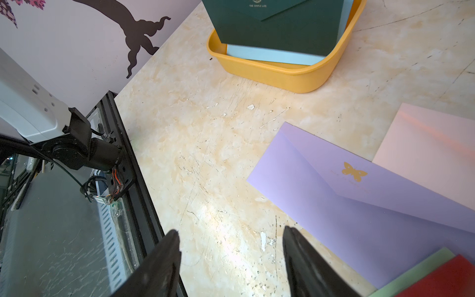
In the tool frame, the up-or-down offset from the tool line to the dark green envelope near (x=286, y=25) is 123 mm up.
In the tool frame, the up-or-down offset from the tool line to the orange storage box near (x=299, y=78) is 58 mm up.
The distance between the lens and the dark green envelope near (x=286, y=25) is 250 mm.
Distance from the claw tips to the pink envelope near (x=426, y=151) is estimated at 245 mm.
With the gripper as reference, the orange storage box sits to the right.
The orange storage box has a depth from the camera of 238 mm.
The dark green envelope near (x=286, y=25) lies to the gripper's right.
